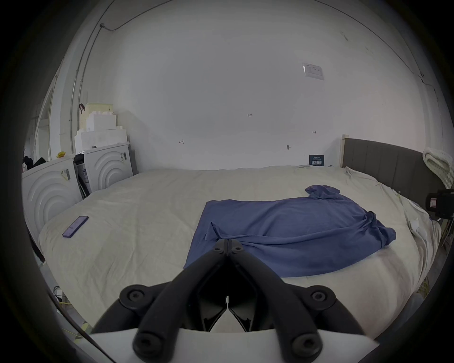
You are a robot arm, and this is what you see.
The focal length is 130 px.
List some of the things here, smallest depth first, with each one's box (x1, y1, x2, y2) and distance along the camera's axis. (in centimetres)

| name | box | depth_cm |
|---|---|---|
| blue cloth garment | [184, 185, 396, 277] | 31.3 |
| small dark blue box | [309, 155, 324, 166] | 110.4 |

